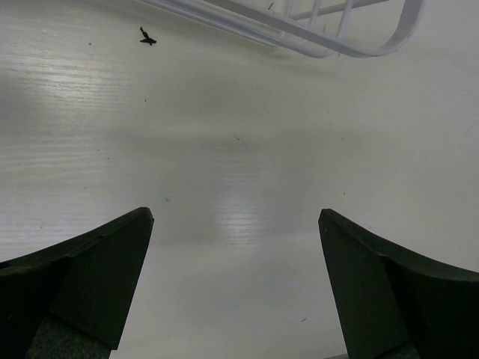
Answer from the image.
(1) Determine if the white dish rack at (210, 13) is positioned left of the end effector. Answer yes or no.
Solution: yes
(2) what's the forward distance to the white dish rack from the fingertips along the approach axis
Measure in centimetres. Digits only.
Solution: 12.9
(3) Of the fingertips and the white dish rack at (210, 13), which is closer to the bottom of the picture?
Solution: the fingertips
